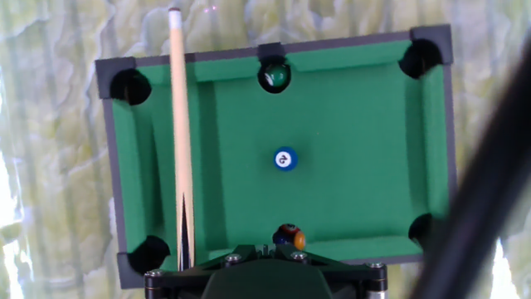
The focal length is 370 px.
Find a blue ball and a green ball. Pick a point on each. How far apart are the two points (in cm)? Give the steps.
Blue ball: at (284, 159), depth ≈ 36.4 cm
Green ball: at (275, 74), depth ≈ 36.8 cm
Gap across the image ≈ 8.4 cm
Depth gap = 36.8 - 36.4 = 0.4 cm
Distance = sqrt(gap across the image^2 + depth gap^2) = sqrt(8.4^2 + 0.4^2) = 8.4 cm
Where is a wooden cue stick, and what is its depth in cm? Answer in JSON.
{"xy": [179, 92], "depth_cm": 34.1}
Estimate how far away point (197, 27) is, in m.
0.424
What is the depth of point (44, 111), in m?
0.440
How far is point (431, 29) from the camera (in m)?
0.347
